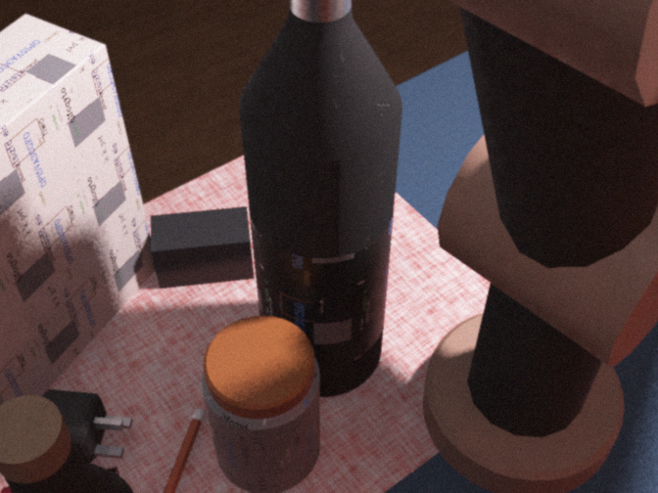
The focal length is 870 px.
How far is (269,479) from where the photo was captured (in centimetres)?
54.8

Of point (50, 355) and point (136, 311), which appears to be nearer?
point (50, 355)

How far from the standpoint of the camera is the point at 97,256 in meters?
0.61

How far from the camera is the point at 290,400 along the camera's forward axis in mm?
491

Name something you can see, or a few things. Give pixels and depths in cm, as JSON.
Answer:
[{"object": "block", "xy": [202, 246], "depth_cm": 64.9}, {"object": "box", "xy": [23, 211], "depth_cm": 52.3}, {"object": "jar", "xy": [262, 403], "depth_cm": 48.7}, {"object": "bottle", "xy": [323, 186], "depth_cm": 45.4}]

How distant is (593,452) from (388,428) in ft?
0.45

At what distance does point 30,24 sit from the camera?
1.774 ft

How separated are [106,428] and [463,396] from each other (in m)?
0.24

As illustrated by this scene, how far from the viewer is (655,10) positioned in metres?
0.20

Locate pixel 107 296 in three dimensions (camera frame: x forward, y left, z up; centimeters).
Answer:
(64.3, 16.2, -3.7)

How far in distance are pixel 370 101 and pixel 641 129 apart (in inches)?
6.37

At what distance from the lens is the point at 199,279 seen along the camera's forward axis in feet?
2.22

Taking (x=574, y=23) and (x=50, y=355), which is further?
(x=50, y=355)

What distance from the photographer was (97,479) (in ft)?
1.29

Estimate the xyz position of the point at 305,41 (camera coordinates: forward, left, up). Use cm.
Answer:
(41.9, 1.1, 9.9)

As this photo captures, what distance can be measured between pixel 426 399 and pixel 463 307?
10.6 cm

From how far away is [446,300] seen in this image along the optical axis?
2.206 ft
